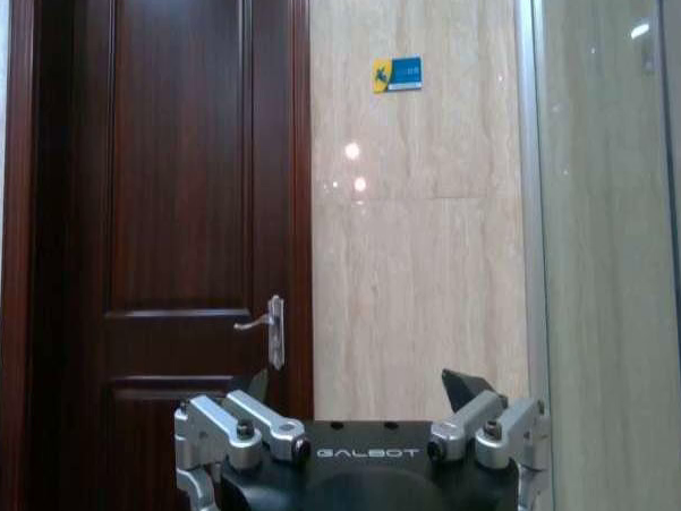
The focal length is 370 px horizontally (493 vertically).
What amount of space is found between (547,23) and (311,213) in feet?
2.122

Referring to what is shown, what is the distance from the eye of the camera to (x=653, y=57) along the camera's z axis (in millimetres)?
512

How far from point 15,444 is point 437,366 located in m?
1.096

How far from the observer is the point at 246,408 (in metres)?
0.142

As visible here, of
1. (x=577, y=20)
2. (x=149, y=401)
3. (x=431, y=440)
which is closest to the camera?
(x=431, y=440)

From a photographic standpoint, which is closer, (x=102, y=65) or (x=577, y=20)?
(x=577, y=20)

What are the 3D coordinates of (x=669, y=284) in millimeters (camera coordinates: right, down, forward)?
(440, 30, 492)

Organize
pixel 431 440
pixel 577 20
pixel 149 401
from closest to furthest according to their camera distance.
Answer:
pixel 431 440 → pixel 577 20 → pixel 149 401

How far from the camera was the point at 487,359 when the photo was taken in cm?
86.8

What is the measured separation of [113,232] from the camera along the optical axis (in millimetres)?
1077

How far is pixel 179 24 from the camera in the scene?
110.6 cm

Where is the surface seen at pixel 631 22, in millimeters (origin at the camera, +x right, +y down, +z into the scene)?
(452, -272, 573)

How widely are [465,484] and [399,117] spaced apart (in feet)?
2.888

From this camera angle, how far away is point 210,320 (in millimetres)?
1030

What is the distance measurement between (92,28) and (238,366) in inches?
35.88

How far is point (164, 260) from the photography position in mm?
1058

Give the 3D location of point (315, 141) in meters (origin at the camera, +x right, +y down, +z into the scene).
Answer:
(-0.064, -0.222, 0.944)

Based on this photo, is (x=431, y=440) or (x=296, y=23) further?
(x=296, y=23)

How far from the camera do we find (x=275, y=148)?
41.30 inches

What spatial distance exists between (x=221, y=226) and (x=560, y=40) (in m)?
0.920

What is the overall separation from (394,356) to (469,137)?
0.445 metres

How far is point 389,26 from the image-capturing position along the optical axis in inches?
37.40
